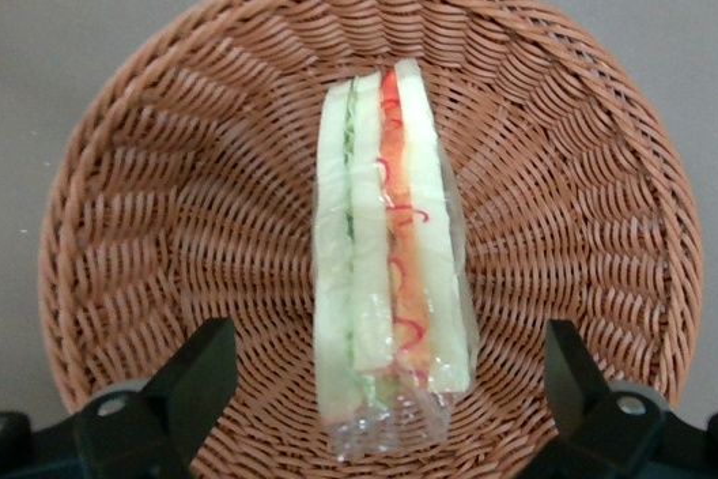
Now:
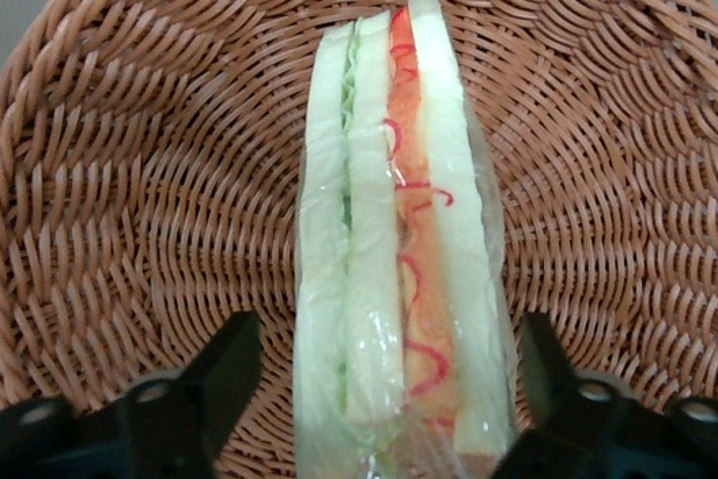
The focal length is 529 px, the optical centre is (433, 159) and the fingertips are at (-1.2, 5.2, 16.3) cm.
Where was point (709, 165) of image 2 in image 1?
[629, 191]
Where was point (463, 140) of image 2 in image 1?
[436, 174]
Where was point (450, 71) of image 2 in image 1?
[427, 121]
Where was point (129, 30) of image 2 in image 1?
[178, 88]
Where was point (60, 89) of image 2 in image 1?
[122, 134]
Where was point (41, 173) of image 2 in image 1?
[103, 200]
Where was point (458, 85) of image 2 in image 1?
[433, 132]
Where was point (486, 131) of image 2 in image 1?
[456, 165]
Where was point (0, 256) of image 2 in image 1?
[70, 266]
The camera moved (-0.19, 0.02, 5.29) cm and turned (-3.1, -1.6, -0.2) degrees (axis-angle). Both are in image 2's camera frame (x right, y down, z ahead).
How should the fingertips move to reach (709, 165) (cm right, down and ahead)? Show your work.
Match in image 1: (629, 191)
Lens distortion: small
With the camera's turn undone = (629, 191) rotated by (3.1, 1.6, 0.2) degrees = (646, 163)
Disparity in x = 646 - 709 = -63 px
Pixels from centre = 646 - 433 = 213 px
Depth = (focal length × move right - pixels from centre × move ahead) / disparity = (529 × (-0.19) - 213 × 5.29) / (-63) = (-100.51 - 1126.77) / (-63) = -1227.28 / (-63) = 19.5 cm
Right of the camera = (x - centre x) × depth / focal length = (709 - 433) × 19.5 / 529 = 10.2 cm
Down from the camera = (y - centre y) × depth / focal length = (165 - 159) × 19.5 / 529 = 0.2 cm
Offset = (right, down, depth) - fingertips = (10.2, 0.2, 19.5) - (-1.2, 5.2, 16.3) = (11.4, -5.0, 3.2) cm
If I closed now, would that point be between the fingertips? no
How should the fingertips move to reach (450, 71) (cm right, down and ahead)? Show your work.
Match in image 1: (427, 121)
Lens distortion: small
With the camera's turn undone = (427, 121) rotated by (3.1, 1.6, 0.2) degrees = (442, 92)
Disparity in y = 92 - 71 = 21 px
Pixels from centre = 92 - 159 = -67 px
Depth = (focal length × move down - pixels from centre × move ahead) / disparity = (529 × 0.02 - (-67) × 5.29) / 21 = (10.58 - (-354.43)) / 21 = 365.01 / 21 = 17.4 cm
Right of the camera = (x - centre x) × depth / focal length = (450 - 433) × 17.4 / 529 = 0.6 cm
Down from the camera = (y - centre y) × depth / focal length = (71 - 159) × 17.4 / 529 = -2.9 cm
Offset = (right, down, depth) - fingertips = (0.6, -2.9, 17.4) - (-1.2, 5.2, 16.3) = (1.8, -8.1, 1.1) cm
If I closed now, would that point be between the fingertips? no
